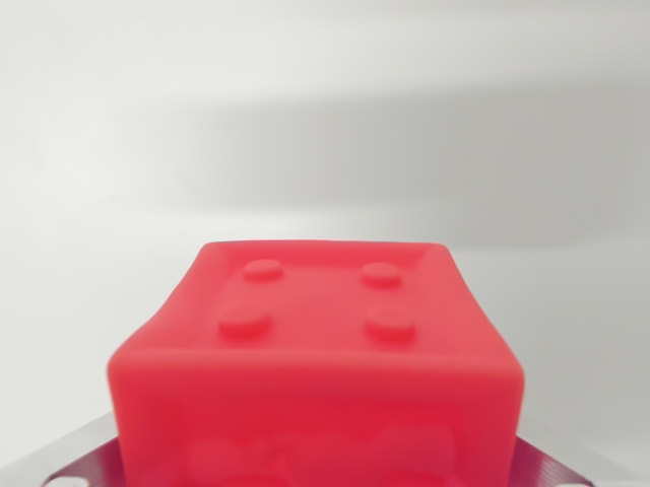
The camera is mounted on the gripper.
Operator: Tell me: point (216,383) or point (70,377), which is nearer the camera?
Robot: Point (216,383), I think.
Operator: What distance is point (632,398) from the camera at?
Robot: About 25.2 cm from the camera.
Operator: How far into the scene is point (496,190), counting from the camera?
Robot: About 22.4 cm from the camera.
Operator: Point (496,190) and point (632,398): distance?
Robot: Just about 12.6 cm.
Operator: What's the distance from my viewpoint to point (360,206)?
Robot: Looks like 22.7 cm.
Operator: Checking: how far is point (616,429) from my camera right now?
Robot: 25.7 cm, roughly.
